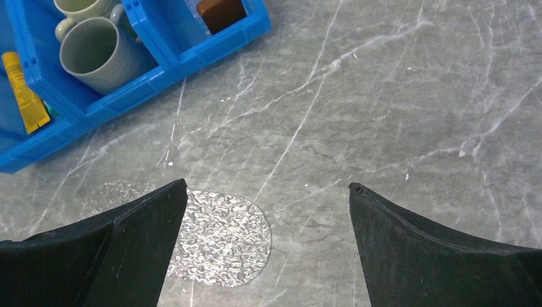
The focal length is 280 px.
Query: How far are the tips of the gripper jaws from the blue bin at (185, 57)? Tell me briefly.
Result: 30.5 cm.
